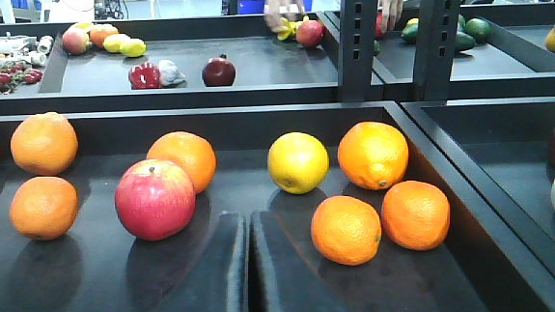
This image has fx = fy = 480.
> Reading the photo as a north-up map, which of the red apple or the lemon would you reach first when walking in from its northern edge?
the red apple
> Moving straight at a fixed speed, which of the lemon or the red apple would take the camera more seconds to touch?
the red apple
